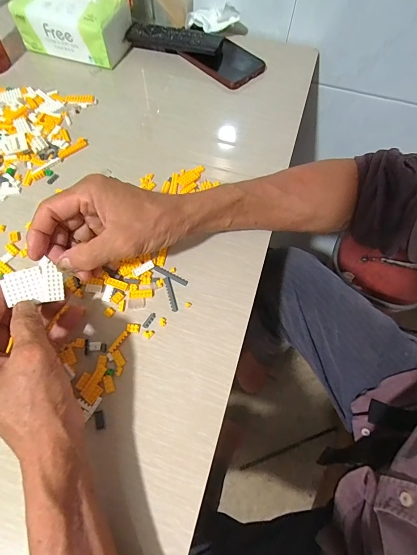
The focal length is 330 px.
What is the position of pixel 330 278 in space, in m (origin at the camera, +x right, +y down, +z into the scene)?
(0.187, 0.002, 0.510)

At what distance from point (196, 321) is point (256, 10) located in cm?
54.1

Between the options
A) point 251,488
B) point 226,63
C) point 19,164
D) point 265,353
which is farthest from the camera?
point 251,488

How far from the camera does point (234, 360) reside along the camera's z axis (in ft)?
1.044

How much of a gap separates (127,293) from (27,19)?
467mm

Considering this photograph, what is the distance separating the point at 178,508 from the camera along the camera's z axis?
10.49 inches

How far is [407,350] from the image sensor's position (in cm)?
48.5

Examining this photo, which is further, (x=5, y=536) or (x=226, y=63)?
(x=226, y=63)

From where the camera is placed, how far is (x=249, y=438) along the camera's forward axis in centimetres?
81.5

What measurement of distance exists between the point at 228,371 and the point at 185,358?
0.141 ft

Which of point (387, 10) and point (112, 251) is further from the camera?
point (387, 10)

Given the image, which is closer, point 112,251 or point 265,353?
point 112,251

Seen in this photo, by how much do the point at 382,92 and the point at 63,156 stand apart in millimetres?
551

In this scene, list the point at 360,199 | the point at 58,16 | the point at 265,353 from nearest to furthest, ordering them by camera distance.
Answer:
1. the point at 360,199
2. the point at 58,16
3. the point at 265,353

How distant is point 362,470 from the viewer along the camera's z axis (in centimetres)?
41.8

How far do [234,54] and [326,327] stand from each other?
1.496ft

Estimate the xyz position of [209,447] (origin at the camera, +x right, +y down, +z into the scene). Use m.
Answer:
(0.001, 0.148, 0.287)

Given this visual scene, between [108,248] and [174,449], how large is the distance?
0.182 m

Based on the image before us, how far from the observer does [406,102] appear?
589 mm

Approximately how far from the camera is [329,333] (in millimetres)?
493

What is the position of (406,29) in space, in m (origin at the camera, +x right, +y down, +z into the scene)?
(0.303, -0.380, 0.507)

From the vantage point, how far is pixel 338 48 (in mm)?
554

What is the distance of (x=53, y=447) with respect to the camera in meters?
0.217
